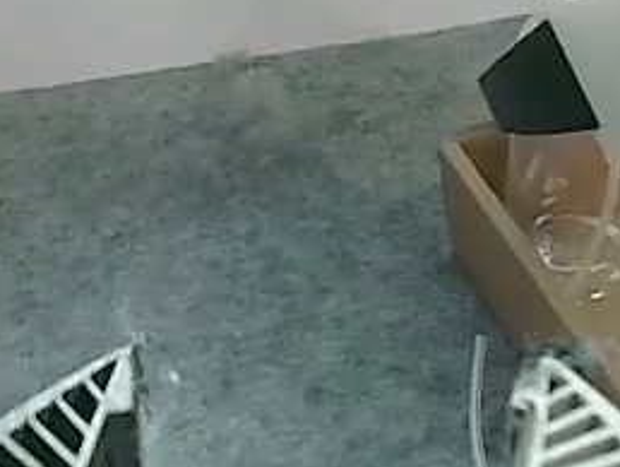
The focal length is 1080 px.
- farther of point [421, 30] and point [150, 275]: Point [421, 30]
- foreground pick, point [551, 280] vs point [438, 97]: Point [551, 280]
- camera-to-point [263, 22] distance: 19 inches
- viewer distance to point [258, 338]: 13 inches
